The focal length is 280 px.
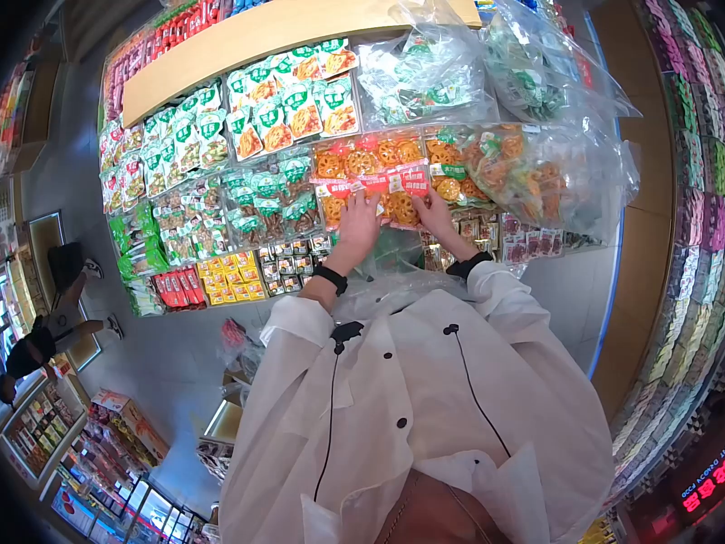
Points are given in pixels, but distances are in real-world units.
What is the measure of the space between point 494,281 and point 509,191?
0.734 feet

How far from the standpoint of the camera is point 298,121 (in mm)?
442

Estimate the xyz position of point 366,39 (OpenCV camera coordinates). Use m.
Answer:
(-0.002, -0.496, 0.437)

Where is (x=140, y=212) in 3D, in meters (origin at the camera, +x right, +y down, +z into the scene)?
(-0.761, -0.198, 0.701)

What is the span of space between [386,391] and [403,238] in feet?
1.98

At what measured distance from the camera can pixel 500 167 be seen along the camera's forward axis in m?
0.51

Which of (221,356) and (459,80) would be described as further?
(221,356)

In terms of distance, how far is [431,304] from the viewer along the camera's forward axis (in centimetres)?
45.4

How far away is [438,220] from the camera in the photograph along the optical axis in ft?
1.73

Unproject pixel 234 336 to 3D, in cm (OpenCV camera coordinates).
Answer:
(-89.3, 44.8, 175.0)

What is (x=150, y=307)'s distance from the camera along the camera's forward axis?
96.7cm

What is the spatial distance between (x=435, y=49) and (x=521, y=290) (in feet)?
1.54

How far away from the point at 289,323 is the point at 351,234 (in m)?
0.23

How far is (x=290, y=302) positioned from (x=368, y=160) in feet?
1.21

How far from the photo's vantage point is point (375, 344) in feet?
1.26

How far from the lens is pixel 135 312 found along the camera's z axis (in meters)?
1.03

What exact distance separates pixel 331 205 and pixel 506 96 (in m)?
0.46

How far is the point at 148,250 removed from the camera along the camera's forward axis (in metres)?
0.75

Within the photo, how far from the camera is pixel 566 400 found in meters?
0.22
